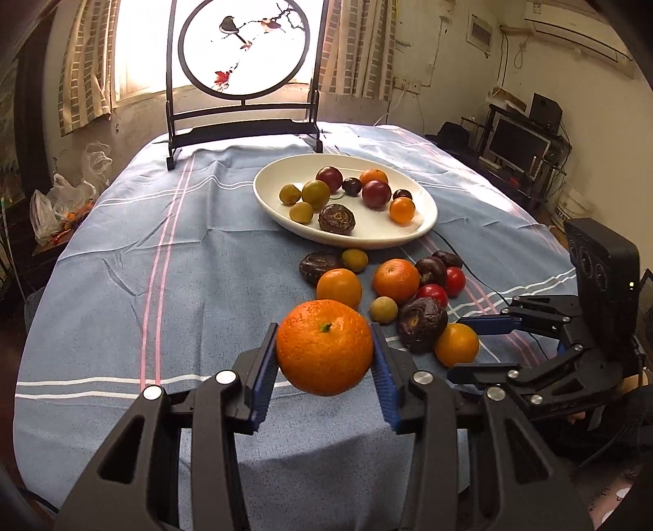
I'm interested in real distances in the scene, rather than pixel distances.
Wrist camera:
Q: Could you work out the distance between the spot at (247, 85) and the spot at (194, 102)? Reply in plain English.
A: 74.9 cm
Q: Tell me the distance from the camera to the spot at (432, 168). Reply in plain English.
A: Around 55.7 cm.
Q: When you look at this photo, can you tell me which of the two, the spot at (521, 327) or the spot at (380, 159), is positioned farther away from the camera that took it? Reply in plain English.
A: The spot at (380, 159) is more distant.
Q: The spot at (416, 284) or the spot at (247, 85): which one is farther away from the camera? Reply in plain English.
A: The spot at (247, 85) sits farther back.
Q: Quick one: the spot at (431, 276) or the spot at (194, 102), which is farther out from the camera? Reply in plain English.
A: Probably the spot at (194, 102).
